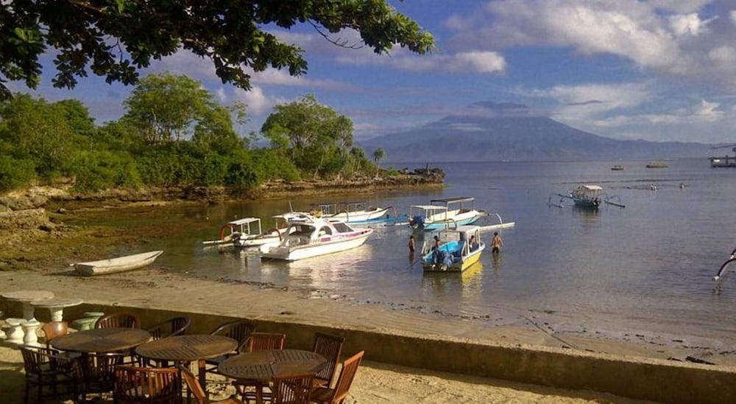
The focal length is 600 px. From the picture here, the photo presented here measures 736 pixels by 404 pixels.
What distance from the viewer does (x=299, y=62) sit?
23.5 ft

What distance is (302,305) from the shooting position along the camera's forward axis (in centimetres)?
1833

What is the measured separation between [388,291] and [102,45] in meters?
16.6

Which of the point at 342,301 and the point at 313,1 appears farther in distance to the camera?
the point at 342,301

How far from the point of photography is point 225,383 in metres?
7.58

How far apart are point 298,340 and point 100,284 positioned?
14.8 meters

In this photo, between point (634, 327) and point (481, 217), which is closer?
point (634, 327)

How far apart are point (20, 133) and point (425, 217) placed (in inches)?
1635

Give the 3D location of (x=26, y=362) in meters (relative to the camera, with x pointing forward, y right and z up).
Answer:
(6.82, -3.87, -1.81)

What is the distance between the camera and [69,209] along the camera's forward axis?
55.4 meters

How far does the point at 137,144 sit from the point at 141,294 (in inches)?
2518

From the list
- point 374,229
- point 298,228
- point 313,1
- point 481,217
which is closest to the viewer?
point 313,1

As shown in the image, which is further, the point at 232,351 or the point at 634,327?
the point at 634,327

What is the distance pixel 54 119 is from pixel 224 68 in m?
65.6

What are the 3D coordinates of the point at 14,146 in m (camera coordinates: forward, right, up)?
(58.38, -34.33, 5.39)

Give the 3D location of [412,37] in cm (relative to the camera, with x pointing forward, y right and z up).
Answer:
(638, 47, 174)

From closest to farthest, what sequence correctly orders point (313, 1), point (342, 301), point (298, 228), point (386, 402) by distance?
point (313, 1), point (386, 402), point (342, 301), point (298, 228)

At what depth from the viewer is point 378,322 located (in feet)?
50.9

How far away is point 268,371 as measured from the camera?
568 centimetres

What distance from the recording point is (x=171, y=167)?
243 feet

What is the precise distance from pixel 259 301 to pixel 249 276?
682cm

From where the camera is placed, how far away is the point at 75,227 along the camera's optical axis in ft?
131

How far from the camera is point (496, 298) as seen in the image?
20.8m
